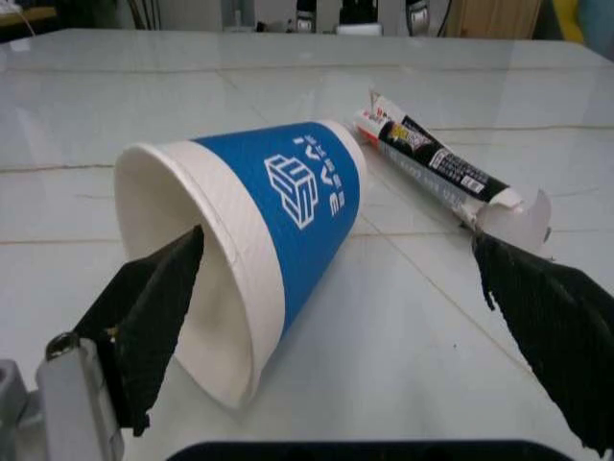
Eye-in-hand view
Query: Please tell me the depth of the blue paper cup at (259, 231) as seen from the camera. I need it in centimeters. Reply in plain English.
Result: Along the camera's viewing axis, the blue paper cup at (259, 231) is 11.1 centimeters out.
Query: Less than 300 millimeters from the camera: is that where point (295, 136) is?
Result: yes
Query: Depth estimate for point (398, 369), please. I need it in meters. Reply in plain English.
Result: From where the picture was taken, point (398, 369) is about 0.146 meters away.
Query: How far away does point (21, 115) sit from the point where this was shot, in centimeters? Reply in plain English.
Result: Point (21, 115) lies at roughly 40.3 centimeters from the camera.
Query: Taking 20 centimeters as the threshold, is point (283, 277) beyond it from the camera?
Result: no
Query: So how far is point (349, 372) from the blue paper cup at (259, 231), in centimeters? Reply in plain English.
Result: Measured in 3D, the distance from point (349, 372) to the blue paper cup at (259, 231) is 7.1 centimeters.
